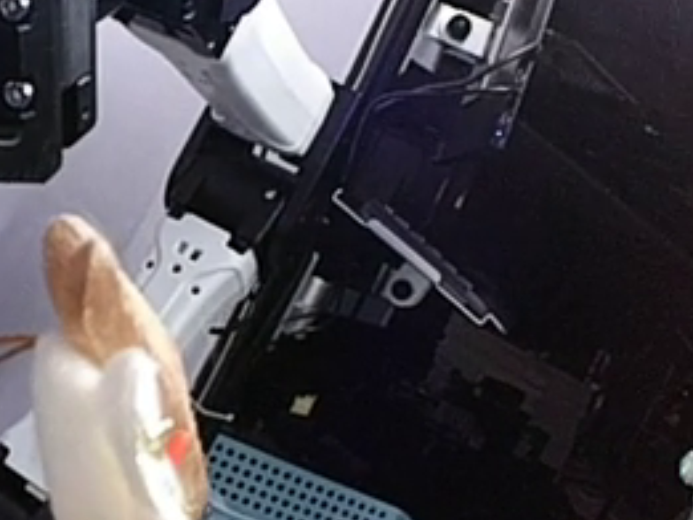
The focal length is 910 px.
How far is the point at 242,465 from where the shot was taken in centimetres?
100.6

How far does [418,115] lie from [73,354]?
69.5 cm

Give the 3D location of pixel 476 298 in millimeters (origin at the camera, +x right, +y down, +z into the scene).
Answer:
(111, 32, 774)

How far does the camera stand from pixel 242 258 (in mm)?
545

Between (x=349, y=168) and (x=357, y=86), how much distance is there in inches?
2.90

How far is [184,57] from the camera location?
0.407 m

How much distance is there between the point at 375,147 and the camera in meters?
0.799

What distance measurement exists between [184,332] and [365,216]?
30.1 cm

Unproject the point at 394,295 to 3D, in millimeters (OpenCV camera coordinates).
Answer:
(52, 38, 990)

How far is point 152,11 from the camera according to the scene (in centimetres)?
33.0

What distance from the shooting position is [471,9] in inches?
32.54

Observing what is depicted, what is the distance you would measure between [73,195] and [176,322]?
22.9 centimetres

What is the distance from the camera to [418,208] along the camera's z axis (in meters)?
0.792

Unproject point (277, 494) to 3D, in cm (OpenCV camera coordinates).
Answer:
(-7.4, 26.9, 102.3)

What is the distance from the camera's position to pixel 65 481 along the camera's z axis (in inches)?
3.51

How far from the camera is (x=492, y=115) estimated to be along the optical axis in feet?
2.271

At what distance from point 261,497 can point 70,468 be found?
96.6 centimetres

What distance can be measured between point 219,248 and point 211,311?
0.128 feet
